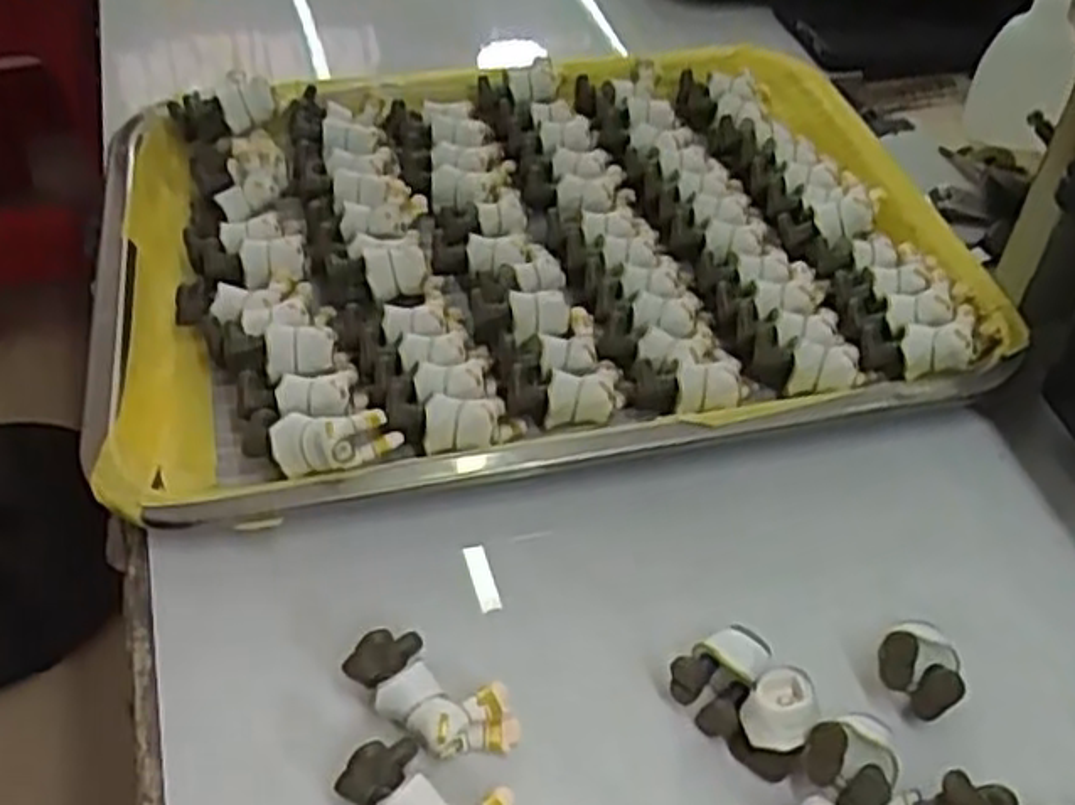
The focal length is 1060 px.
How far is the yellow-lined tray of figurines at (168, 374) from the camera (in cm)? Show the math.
Edge pixels: (82, 416), (1022, 315)
True size ~ 40.7 cm
Size in the image = sqrt((1022 - 82)**2 + (416 - 315)**2) = 945 px
Depth = focal length * true size / size in the image = 1060 * 40.7 / 945 = 45.7 cm
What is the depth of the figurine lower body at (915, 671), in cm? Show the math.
Edge pixels: (887, 631), (957, 704)
True size ~ 3.0 cm
Size in the image = sqrt((957 - 887)**2 + (704 - 631)**2) = 101 px
Depth = focal length * true size / size in the image = 1060 * 3.0 / 101 = 31.5 cm
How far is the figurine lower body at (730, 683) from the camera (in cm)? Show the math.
Edge pixels: (750, 629), (699, 729)
True size ~ 3.4 cm
Size in the image = sqrt((750 - 699)**2 + (729 - 629)**2) = 112 px
Depth = focal length * true size / size in the image = 1060 * 3.4 / 112 = 32.2 cm
